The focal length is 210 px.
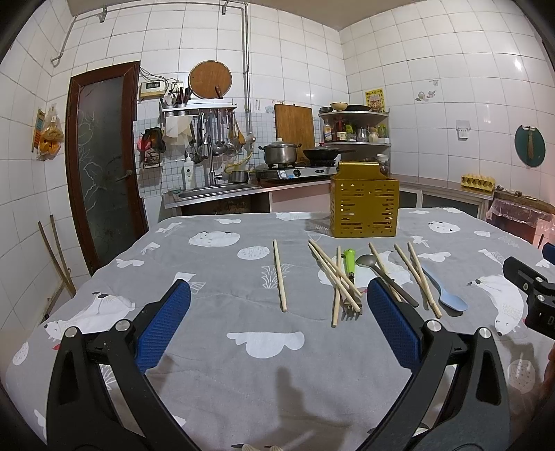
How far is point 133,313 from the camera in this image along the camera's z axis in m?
0.220

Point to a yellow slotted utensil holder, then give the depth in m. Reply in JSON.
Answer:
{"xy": [365, 205], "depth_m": 0.436}

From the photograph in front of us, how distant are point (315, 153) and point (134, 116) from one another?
1.480 meters

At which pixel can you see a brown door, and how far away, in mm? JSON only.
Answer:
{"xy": [104, 167], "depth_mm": 1209}

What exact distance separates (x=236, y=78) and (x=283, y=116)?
22.45 inches

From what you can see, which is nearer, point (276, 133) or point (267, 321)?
point (267, 321)

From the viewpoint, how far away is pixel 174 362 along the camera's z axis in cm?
16.0

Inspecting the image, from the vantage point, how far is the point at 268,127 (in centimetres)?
179.1

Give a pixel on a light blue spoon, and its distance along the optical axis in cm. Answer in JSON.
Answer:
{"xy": [442, 291], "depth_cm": 22.4}

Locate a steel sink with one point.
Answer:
(215, 191)

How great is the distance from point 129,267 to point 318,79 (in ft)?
7.907

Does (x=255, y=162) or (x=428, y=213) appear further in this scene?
(x=255, y=162)

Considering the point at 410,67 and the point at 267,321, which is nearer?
the point at 267,321

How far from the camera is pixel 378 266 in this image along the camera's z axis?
32.5 cm

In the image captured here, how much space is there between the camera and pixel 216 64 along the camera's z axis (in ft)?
4.554

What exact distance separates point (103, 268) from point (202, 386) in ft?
1.110

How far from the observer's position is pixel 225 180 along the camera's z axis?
5.416 ft

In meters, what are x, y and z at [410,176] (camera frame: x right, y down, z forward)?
(1.293, -0.438, 1.767)

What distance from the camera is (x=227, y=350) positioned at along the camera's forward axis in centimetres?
18.4

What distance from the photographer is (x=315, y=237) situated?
0.463 m

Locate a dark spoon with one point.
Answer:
[383,274]

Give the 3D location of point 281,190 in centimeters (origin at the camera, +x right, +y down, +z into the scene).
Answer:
(2.4, -19.6, 137.0)

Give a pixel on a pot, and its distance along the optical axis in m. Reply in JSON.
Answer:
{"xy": [280, 153], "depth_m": 1.486}
